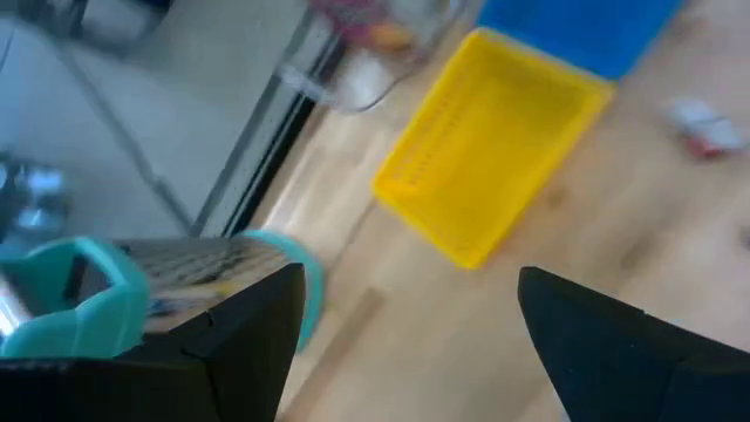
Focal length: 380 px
Question: Looking at the yellow tray at (492, 140), how wide is it, in metres?
Answer: ~0.153 m

Question: Say the depth of the yellow tray at (492, 140). (Unit: metres)
Answer: ~0.330 m

